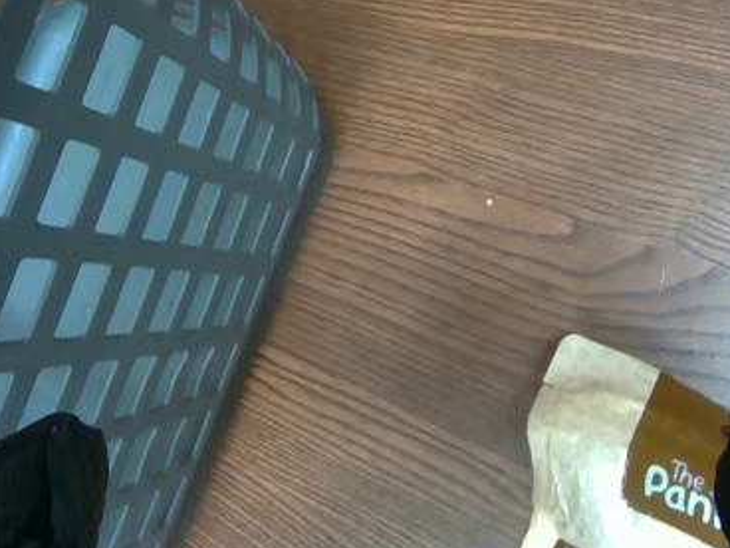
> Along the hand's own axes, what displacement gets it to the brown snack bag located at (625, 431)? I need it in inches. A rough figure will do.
The TCP reaches the brown snack bag located at (625, 431) after a tool-frame translation of 4 inches right, 5 inches down and 5 inches forward.
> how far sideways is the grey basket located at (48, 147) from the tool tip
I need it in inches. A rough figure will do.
Roughly 4 inches left for the grey basket located at (48, 147).
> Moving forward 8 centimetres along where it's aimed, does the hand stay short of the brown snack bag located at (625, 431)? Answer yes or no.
Yes.
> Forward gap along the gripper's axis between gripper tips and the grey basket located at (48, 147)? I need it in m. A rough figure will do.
The grey basket located at (48, 147) is 0.10 metres ahead.
